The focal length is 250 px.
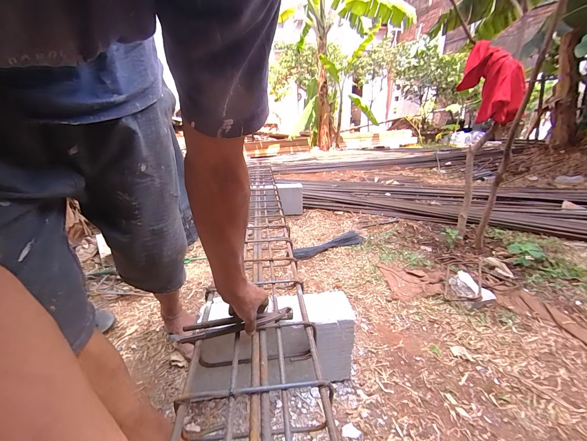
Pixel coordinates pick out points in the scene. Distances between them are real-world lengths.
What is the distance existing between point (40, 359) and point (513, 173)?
294.6 centimetres

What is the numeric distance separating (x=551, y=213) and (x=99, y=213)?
2.146 m

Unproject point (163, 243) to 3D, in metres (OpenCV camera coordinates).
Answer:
(-0.237, 0.042, 0.463)

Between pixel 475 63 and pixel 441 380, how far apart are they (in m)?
1.239

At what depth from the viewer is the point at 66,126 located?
1.130 feet

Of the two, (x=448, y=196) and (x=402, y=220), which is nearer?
(x=402, y=220)

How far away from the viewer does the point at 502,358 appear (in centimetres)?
66.2

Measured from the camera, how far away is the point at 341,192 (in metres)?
1.958

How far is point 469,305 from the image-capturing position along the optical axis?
84.0cm

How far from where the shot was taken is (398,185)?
7.151 feet

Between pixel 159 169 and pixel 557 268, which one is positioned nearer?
pixel 159 169

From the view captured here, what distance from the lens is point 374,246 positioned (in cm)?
126.8

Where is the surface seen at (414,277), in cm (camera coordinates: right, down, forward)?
(47.7, 22.2, 100.1)

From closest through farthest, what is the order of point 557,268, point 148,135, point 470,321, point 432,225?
point 148,135, point 470,321, point 557,268, point 432,225

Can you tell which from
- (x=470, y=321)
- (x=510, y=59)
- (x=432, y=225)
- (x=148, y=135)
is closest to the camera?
(x=148, y=135)

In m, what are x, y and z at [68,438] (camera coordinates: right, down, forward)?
(-0.155, 0.149, 0.175)

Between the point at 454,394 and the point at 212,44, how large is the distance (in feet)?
2.600

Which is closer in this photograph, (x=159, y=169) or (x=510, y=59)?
(x=159, y=169)

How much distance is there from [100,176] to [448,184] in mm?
2460

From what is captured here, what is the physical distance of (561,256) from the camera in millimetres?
1050

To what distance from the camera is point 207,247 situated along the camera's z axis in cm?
37.7

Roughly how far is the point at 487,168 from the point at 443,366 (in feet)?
7.637

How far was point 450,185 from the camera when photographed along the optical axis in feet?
7.120
